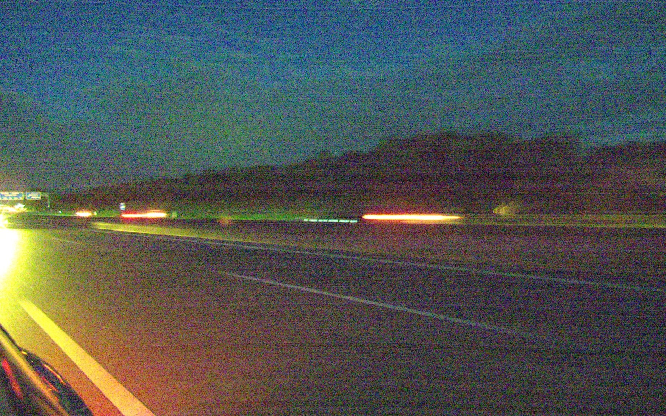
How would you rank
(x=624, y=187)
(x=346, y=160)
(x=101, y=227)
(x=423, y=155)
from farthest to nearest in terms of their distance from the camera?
(x=346, y=160), (x=423, y=155), (x=101, y=227), (x=624, y=187)

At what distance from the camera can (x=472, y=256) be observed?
9040 millimetres

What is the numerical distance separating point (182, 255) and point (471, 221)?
10.5m

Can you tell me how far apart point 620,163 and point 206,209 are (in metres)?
57.0

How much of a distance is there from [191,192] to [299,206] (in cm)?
3297

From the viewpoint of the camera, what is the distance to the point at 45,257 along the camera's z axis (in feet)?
37.7

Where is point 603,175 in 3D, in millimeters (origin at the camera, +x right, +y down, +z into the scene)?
(21718, -2384, 27304)

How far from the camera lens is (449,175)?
115ft

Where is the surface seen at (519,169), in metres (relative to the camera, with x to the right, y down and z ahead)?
(16.23, -3.06, 29.33)

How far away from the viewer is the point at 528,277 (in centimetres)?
694

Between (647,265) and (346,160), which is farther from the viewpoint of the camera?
(346,160)

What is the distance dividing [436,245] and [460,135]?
118 feet

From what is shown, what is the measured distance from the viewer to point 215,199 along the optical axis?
63345mm

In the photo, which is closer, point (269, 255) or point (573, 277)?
point (573, 277)

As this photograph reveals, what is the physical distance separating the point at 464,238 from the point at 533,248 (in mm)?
1637

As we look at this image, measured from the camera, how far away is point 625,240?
23.4 feet

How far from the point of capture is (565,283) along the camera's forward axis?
6403 mm

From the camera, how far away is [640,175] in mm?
24503

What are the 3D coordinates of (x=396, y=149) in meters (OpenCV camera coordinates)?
(8.64, -7.01, 43.66)

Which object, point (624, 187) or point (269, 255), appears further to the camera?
point (624, 187)

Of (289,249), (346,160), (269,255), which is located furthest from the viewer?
(346,160)

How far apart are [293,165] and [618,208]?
139 ft

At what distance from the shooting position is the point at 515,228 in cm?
879
